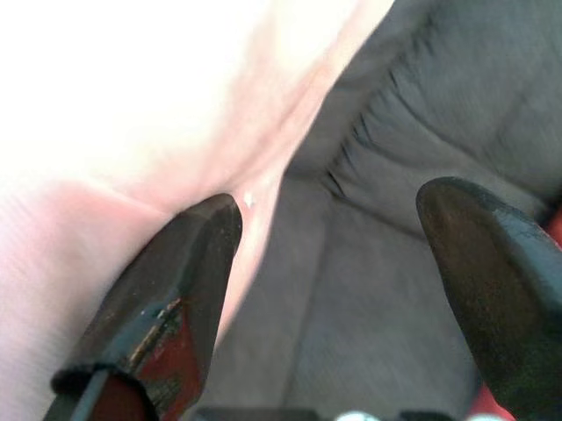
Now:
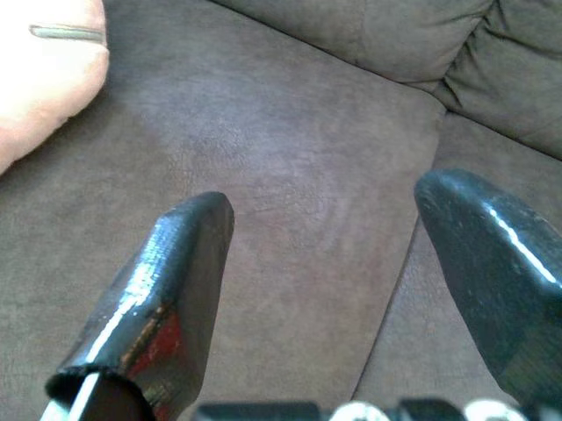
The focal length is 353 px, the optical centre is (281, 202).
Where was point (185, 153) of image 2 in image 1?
hidden
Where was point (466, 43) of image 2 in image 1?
[344, 148]
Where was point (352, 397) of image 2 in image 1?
out of view
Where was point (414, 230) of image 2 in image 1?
[301, 326]
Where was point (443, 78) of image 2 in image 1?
[328, 172]
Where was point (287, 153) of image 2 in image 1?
hidden
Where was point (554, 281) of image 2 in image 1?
on the gripper
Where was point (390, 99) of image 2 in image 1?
[281, 197]
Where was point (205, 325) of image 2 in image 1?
on the gripper
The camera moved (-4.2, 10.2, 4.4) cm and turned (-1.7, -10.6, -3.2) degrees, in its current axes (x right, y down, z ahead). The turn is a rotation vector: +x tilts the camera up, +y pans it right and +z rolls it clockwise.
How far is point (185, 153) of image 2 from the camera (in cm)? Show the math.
Match in image 1: hidden, so can't triangulate
Depth by eye: about 31.1 cm
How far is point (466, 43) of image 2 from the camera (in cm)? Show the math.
Match in image 1: (344, 148)
Lens distortion: small
Corrected for the turn = (344, 148) rotated by (1.7, 10.6, 3.2) degrees = (418, 140)
Disparity in y = 140 - 43 = 97 px
Pixels from centre = 140 - 202 = -62 px
Depth = (focal length * move down - pixels from centre * move ahead) / disparity = (353 * 10.2 - (-62) * 4.4) / 97 = (3600.6 - (-272.8)) / 97 = 3873.4 / 97 = 39.9 cm
